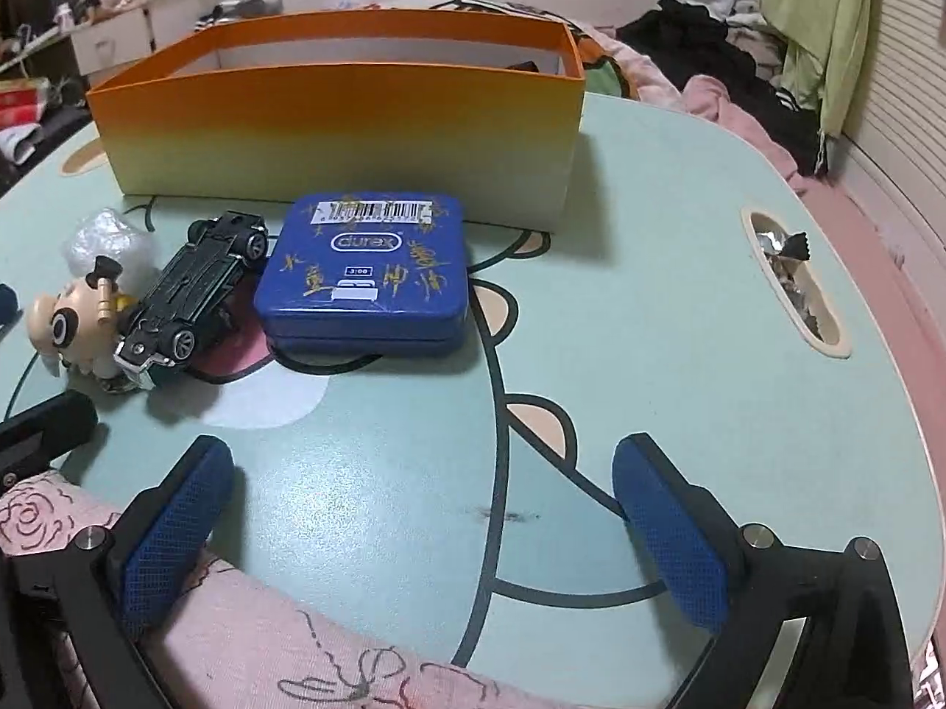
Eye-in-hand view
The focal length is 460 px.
Prompt: If something struck the cartoon figurine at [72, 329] on its right as seen in the photo, would the cartoon figurine move toward the edge or the middle of the frame?
Response: the edge

Prompt: In a 1x2 grid whose cells are indexed by increasing x, which cell contains the cartoon figurine, column 0 or column 1?
Response: column 0

